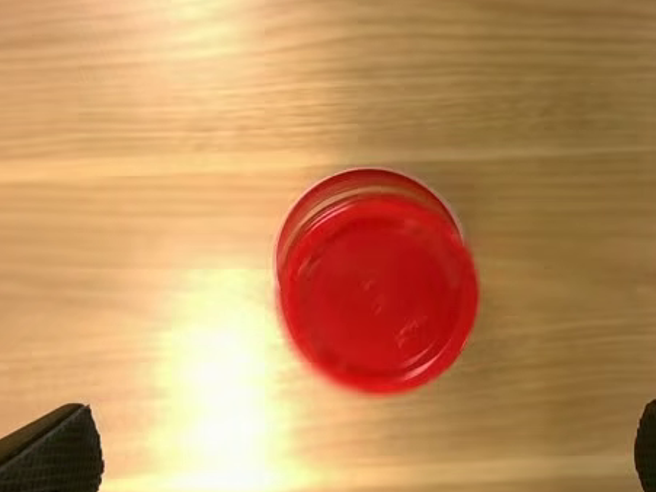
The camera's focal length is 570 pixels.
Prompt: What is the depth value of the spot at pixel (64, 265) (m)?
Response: 0.291 m.

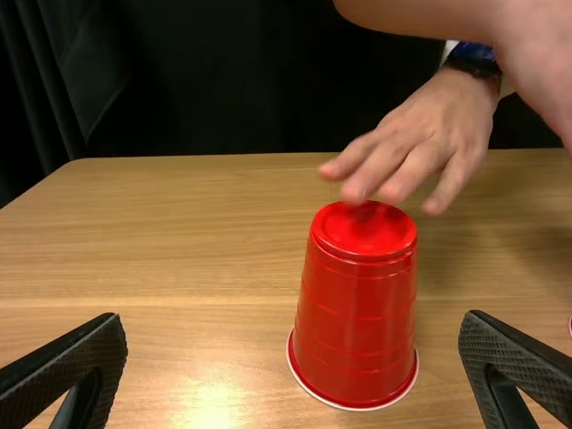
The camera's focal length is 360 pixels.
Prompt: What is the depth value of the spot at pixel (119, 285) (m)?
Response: 0.335 m.

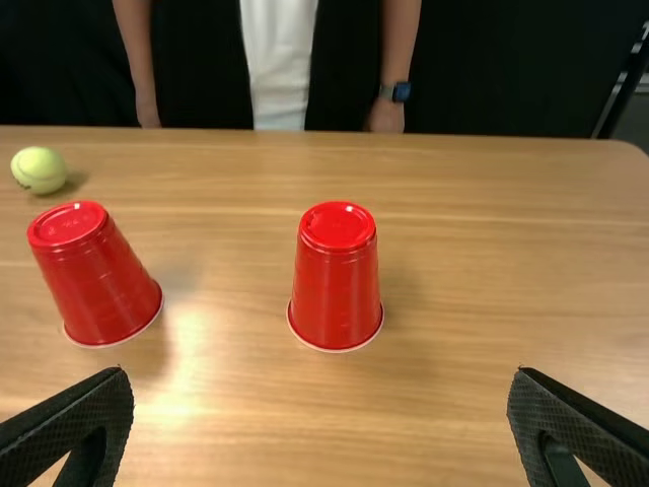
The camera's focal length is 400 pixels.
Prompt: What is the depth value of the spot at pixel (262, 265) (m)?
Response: 0.445 m.

